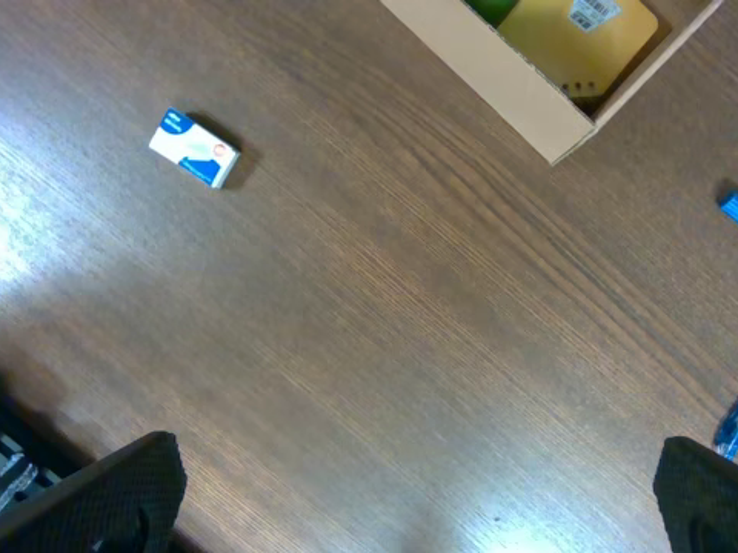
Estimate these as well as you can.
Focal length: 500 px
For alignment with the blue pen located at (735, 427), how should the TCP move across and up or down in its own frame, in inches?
The gripper should go 8.4in right and 6.4in down.
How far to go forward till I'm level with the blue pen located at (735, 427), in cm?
19.3cm from the fingertips.
